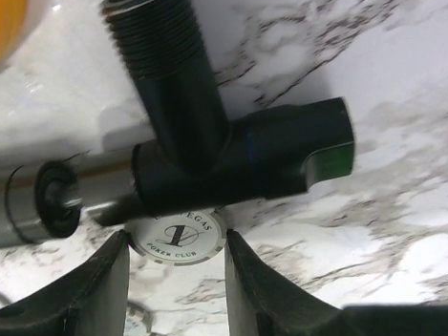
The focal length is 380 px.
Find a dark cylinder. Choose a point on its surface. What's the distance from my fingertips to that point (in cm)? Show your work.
Where the fingertips would meet: at (179, 239), depth ≈ 14.9 cm
Dark cylinder: at (150, 18), depth ≈ 7.6 cm
Forward = object depth − fingertip depth = 7.6 − 14.9 = -7.3 cm
Right of the fingertips ≈ -0.3 cm
Down from the fingertips ≈ -5.4 cm
Distance = √(forward² + right² + down²) = √((-7.3)² + (-0.3)² + (-5.4)²) = 9.1 cm
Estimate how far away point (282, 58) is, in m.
0.099
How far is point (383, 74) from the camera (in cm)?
10.1
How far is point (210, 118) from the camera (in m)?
0.093
